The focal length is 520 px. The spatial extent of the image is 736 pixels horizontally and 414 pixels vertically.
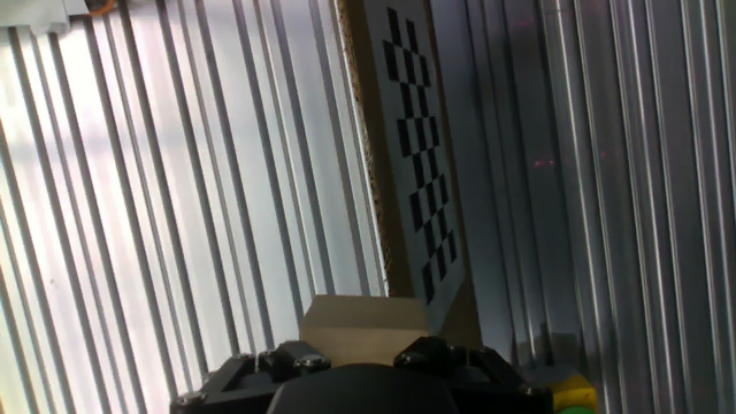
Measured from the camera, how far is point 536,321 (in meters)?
0.612

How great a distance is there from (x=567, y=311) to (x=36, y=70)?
647 millimetres

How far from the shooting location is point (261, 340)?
0.600 meters

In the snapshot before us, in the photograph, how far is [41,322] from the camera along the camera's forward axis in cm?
58.6

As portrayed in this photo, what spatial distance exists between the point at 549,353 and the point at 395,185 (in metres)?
0.376

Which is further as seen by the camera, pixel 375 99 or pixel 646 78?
pixel 646 78

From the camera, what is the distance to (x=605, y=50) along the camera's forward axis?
0.578 metres

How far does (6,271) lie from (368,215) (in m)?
0.407

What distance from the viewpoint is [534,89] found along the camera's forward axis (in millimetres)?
580

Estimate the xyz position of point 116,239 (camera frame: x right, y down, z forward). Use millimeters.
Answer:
(-283, 41, 580)

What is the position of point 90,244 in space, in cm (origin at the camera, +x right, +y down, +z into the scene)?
(-31.2, 4.6, 57.9)

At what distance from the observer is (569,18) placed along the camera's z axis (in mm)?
572

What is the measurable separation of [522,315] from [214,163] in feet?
1.292

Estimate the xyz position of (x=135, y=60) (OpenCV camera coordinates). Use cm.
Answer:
(-25.2, -15.2, 55.8)

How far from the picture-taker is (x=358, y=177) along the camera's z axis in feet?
1.911

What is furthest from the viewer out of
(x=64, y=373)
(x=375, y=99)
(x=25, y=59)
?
(x=64, y=373)

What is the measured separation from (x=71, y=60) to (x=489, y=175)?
0.469 metres

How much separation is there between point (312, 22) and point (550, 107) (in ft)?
0.915

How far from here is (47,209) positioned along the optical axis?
572mm

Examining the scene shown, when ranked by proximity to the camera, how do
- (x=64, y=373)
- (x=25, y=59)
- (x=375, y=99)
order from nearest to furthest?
(x=375, y=99) → (x=25, y=59) → (x=64, y=373)

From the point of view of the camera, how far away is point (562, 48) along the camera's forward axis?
57.6cm

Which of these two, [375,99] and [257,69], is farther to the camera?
[257,69]
